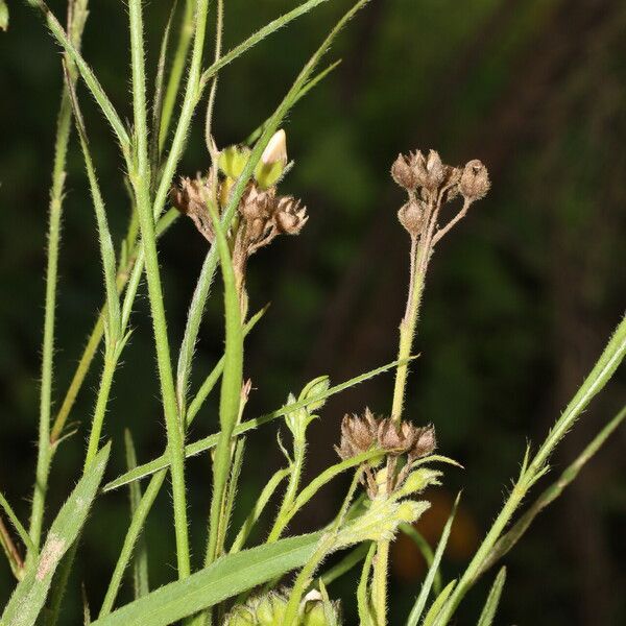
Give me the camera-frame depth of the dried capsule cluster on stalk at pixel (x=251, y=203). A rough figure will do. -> 9 inches.
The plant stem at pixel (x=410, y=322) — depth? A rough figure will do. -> 9 inches.
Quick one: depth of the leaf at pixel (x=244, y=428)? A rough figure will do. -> 9 inches.
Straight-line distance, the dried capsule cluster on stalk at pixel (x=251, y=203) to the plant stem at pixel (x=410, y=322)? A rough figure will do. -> 1 inch.
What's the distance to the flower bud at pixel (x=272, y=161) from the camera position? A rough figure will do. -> 10 inches.
